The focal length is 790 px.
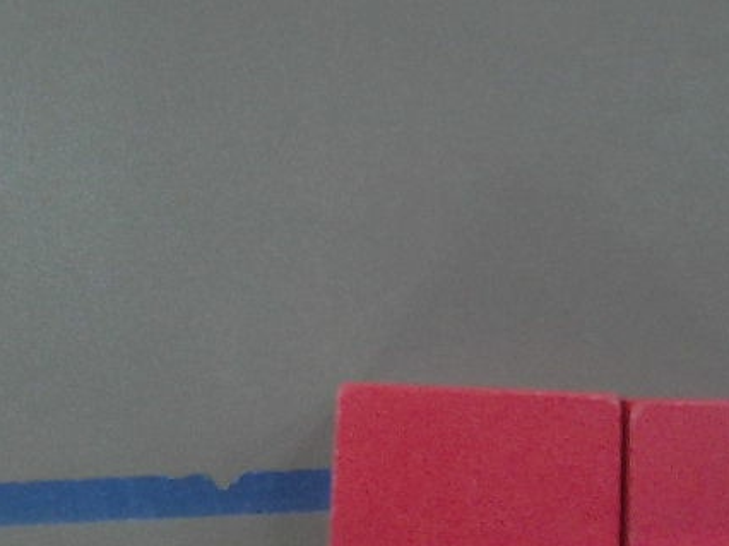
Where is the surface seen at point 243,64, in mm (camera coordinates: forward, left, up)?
(204, 30, 52)

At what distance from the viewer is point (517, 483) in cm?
14.0

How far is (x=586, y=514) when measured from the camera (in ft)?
0.454

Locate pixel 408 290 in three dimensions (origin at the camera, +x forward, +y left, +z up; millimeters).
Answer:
(193, -11, -4)

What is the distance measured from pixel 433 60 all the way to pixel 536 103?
2.8 cm

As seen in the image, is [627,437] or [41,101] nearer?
[627,437]

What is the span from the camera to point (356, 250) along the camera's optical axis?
196mm

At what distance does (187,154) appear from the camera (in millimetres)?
201

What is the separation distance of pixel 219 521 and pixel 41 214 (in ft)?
0.280

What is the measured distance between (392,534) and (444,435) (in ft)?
0.065

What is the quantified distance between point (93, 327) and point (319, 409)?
0.057 metres

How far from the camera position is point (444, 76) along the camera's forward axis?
0.201 meters

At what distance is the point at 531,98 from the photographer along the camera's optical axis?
0.199 metres

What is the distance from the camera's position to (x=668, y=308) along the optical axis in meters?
0.189

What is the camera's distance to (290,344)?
0.633ft

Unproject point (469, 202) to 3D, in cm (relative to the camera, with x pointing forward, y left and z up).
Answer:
(19.6, -2.6, 1.7)

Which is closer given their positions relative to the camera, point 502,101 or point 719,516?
point 719,516

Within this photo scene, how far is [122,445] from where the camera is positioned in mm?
191

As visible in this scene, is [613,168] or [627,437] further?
[613,168]

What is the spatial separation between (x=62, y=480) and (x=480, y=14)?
152 millimetres

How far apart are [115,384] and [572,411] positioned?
110 mm
